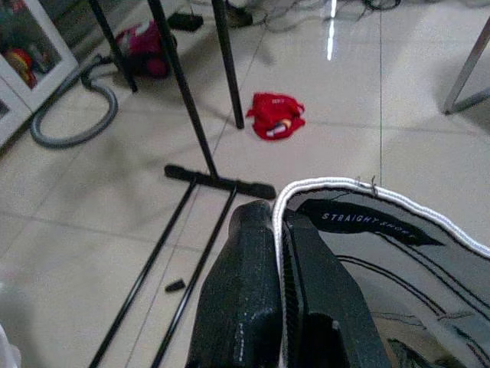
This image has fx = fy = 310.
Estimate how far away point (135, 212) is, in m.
1.025
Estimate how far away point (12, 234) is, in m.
1.056
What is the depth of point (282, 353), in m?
0.063
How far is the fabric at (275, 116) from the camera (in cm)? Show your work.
Actual span ~ 19.9 cm
Edge pixels: (247, 116), (299, 116)
Apparent span = 299 - 247 = 52 px
Distance from the camera = focal length * actual span / apparent span = 310 * 19.9 / 52 = 118.6 cm
